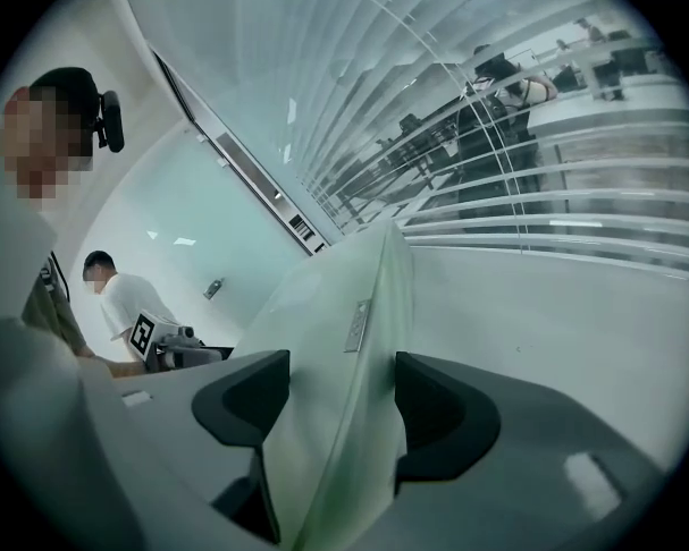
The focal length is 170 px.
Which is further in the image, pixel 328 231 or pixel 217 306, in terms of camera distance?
pixel 217 306

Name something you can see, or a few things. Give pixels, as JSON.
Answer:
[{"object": "white shirt", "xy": [118, 299]}, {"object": "folder", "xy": [329, 325]}]

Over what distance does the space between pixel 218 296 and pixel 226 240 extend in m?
0.459

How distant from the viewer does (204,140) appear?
92.0 centimetres

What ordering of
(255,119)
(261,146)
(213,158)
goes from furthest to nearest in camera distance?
1. (213,158)
2. (261,146)
3. (255,119)

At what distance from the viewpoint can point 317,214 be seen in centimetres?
51.7

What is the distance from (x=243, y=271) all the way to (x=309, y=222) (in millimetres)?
1012

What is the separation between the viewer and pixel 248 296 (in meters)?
1.306

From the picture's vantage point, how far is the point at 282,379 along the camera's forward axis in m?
0.085

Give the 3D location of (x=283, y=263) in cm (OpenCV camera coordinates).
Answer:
(-51.0, -9.8, 137.4)

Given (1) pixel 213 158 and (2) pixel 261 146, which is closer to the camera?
(2) pixel 261 146

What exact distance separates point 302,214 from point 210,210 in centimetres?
110.6

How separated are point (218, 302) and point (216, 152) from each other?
1234mm

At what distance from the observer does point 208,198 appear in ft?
3.451

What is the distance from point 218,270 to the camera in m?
1.181

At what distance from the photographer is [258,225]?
1242mm

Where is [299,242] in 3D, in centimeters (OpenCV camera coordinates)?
(-38.1, -28.1, 139.1)

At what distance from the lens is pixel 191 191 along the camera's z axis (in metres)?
0.984
